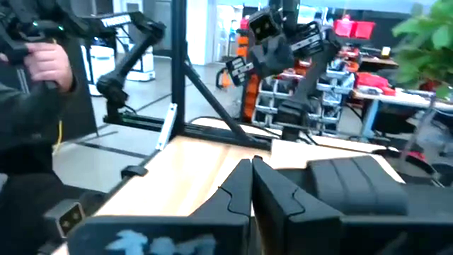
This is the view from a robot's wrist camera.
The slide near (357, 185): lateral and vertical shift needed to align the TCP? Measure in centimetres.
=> 11.2 centimetres to the right, 7.0 centimetres down.
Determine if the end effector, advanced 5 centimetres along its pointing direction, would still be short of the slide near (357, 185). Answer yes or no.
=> Yes.
